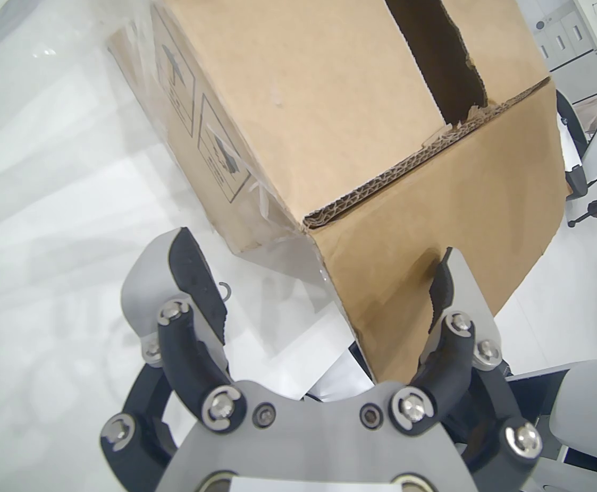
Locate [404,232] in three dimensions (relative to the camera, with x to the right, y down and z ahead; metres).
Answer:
(0.050, -0.006, 0.116)

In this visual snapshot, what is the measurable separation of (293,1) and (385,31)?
50mm

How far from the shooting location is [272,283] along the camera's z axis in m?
0.252

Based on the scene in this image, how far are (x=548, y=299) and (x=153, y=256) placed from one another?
7.977 ft

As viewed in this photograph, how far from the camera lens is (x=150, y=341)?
0.087 m

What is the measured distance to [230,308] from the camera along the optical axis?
9.29 inches

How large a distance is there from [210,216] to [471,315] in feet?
0.660

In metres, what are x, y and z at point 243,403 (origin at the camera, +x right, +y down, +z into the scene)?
(-0.013, 0.038, 0.062)

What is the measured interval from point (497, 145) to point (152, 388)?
0.714ft

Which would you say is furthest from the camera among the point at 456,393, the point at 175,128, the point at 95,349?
the point at 95,349

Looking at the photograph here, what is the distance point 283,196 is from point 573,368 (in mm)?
603

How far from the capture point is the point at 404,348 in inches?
4.96

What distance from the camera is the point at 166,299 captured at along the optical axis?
0.286ft

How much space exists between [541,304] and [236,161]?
230.1 cm

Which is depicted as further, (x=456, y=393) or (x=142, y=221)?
(x=142, y=221)

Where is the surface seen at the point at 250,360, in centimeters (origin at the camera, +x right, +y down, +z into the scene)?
(-4.4, 10.6, 23.9)

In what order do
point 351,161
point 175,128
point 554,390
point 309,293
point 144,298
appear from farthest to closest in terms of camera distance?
point 554,390, point 309,293, point 175,128, point 351,161, point 144,298

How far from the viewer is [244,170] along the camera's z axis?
0.108m

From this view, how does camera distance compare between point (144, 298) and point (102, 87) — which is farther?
point (102, 87)

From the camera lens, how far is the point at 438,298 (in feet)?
0.331

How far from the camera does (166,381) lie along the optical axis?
0.087 m

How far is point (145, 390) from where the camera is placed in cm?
8.2
